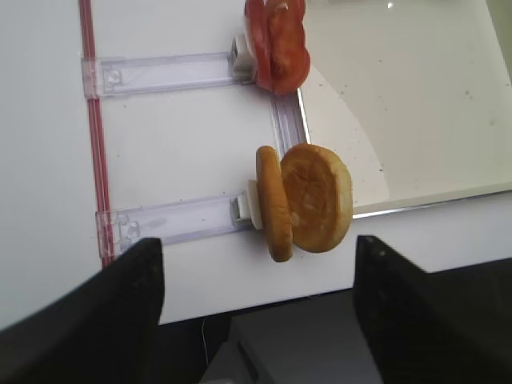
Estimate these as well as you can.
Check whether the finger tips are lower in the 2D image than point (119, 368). No
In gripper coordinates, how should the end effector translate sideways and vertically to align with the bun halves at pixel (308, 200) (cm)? Right by 4.2 centimeters and down by 6.3 centimeters
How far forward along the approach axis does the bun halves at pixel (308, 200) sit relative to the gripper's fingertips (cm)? About 17.9 centimeters
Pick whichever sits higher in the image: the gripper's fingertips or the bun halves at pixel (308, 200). The bun halves at pixel (308, 200)
